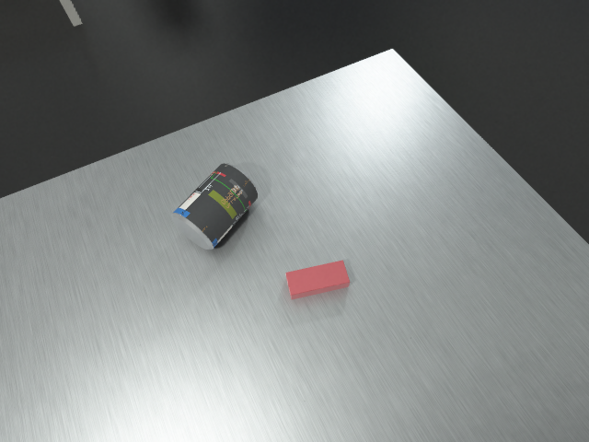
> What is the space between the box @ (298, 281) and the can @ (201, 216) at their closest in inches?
4 inches
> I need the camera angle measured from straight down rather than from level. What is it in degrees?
29°
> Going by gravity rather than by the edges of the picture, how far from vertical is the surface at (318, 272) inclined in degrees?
90°
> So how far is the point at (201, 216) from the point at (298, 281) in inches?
6 inches
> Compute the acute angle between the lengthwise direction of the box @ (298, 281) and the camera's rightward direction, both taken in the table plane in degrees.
13°
